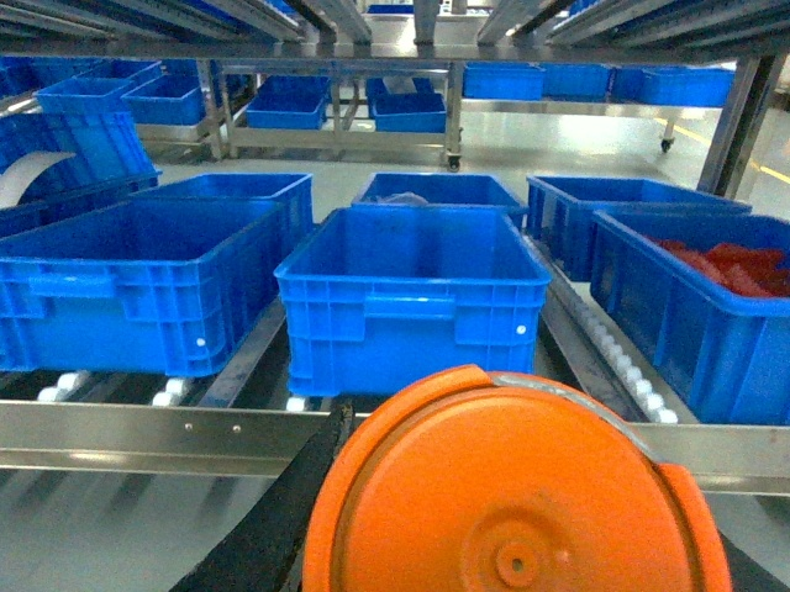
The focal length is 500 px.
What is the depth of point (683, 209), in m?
1.00
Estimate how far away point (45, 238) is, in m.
0.76
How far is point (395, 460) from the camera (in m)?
0.07
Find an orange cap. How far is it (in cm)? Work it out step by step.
Pixel: (514, 493)
Edge pixels: (326, 478), (694, 478)
Size in pixels = 694 - 326 = 368 px
True size ~ 4.9 cm
Depth = focal length * true size / size in pixels = 500 * 4.9 / 368 = 6.7 cm
